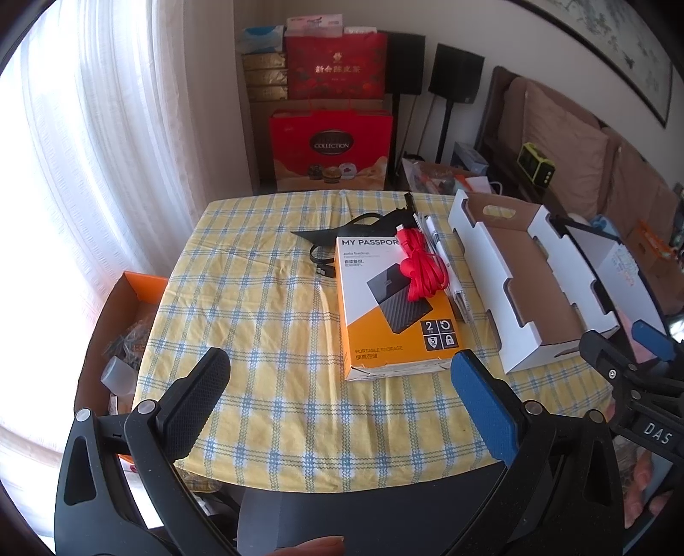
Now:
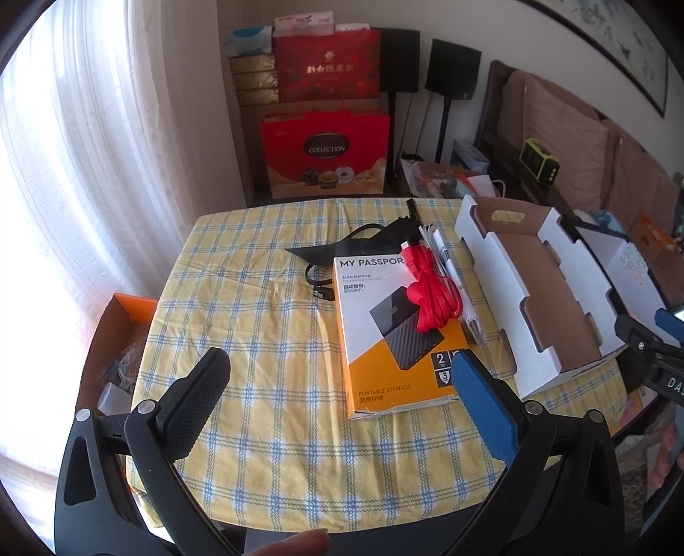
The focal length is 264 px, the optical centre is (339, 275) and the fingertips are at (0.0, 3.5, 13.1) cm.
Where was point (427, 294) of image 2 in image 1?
[418, 269]
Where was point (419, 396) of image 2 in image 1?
[409, 356]
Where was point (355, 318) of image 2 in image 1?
[353, 288]
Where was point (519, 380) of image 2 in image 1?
[503, 355]
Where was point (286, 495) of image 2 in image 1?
[285, 452]
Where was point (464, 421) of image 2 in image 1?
[451, 389]
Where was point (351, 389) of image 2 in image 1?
[349, 347]
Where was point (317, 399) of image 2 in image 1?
[317, 362]
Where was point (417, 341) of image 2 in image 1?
[408, 309]
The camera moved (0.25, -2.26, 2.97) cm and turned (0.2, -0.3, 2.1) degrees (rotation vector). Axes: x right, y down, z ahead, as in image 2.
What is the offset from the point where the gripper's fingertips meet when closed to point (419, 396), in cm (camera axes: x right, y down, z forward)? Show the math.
Same point in image 1: (409, 356)
Lens distortion: too large to triangulate
Depth by eye: about 16.8 cm
Right of the camera: about 5.6 cm
Down from the camera: about 8.6 cm
From the fingertips = (right, down, depth) - fingertips = (5.6, 8.6, 16.8) - (0.0, 3.5, 13.1) = (5.6, 5.1, 3.7) cm
Between the fingers? no
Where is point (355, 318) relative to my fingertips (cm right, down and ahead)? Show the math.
Same point in image 1: (353, 288)
Lens distortion: small
Without the rotation = (353, 288) rotated by (-0.2, 0.3, -2.1) degrees = (355, 288)
Disparity in y = 288 - 318 = -30 px
Pixels from centre = 288 - 275 = 13 px
Depth = (focal length * move down - pixels from centre * move ahead) / disparity = (264 * (-2.26) - 13 * 2.97) / (-30) = (-596.64 - 38.61) / (-30) = -635.25 / (-30) = 21.2 cm
Right of the camera = (x - centre x) * depth / focal length = (355 - 339) * 21.2 / 264 = 1.3 cm
Down from the camera = (y - centre y) * depth / focal length = (318 - 275) * 21.2 / 264 = 3.5 cm
From the fingertips = (right, down, depth) - fingertips = (1.3, 3.5, 21.2) - (0.0, 3.5, 13.1) = (1.3, 0.0, 8.1) cm
Between the fingers? no
